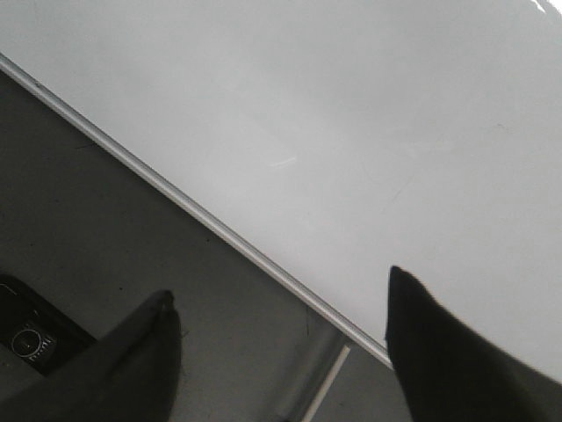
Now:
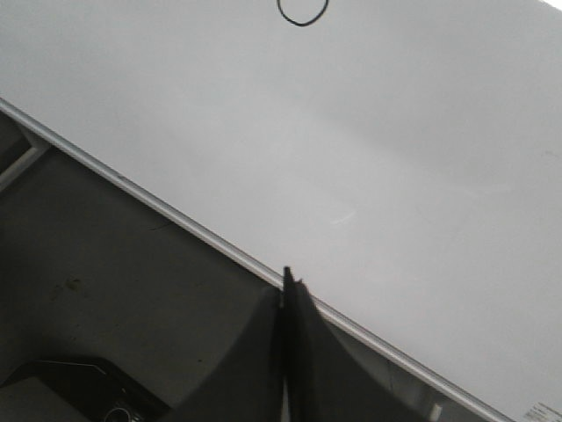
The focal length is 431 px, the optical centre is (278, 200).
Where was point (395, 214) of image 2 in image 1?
[335, 165]
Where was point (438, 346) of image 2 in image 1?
[356, 297]
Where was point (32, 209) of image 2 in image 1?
out of view
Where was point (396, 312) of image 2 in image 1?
[322, 262]
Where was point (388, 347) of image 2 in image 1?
[309, 294]
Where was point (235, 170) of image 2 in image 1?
[172, 95]
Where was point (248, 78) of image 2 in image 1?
out of view
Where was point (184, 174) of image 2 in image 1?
[113, 92]
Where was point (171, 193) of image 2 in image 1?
[96, 112]
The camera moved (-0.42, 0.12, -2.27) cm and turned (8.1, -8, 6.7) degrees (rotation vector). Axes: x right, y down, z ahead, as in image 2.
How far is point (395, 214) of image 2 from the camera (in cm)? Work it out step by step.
In image 1: (335, 165)
Lens distortion: small
Without the rotation = (335, 165) rotated by (-8.1, 8, -6.7) degrees = (396, 216)
Disparity in y = 216 - 214 = 2 px, too small to triangulate
Estimated depth ≈ 39.6 cm
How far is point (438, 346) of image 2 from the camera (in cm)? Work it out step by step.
In image 1: (356, 297)
Lens distortion: small
Without the rotation = (356, 297) rotated by (-8.1, 8, -6.7) degrees = (441, 354)
Disparity in y = 354 - 346 = 8 px, too small to triangulate
Estimated depth ≈ 43.3 cm
